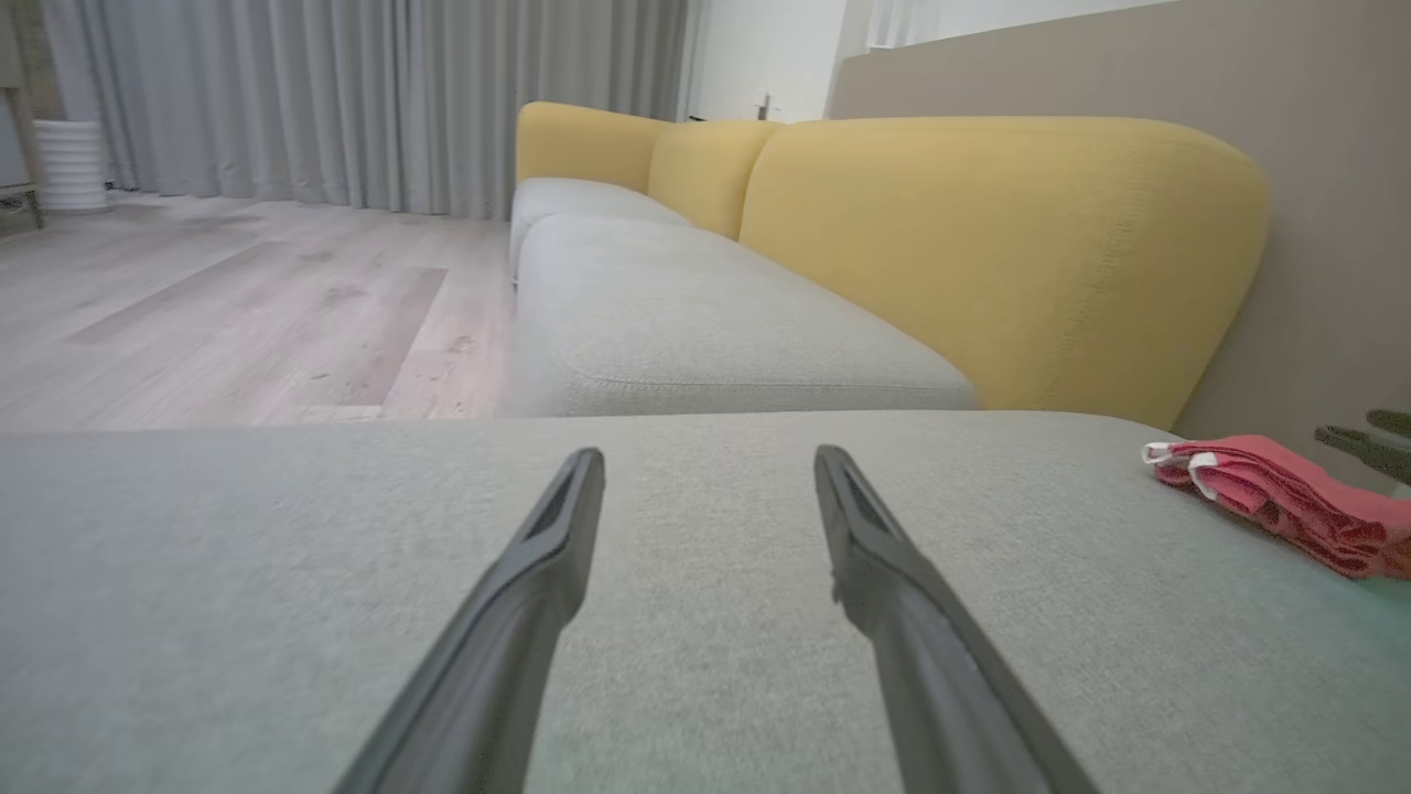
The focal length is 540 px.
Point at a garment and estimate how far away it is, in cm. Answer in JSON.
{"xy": [1280, 495], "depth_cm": 32.1}
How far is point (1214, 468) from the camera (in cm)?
34.6
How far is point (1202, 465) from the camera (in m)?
0.351
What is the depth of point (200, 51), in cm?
247.5
